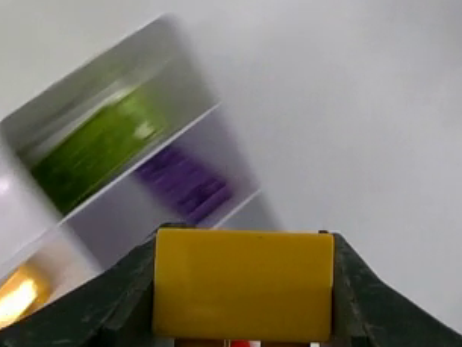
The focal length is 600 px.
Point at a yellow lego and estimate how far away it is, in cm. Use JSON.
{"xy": [224, 284], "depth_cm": 11.0}
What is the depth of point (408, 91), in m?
0.473
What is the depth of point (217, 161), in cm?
34.1
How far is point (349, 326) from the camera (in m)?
0.087
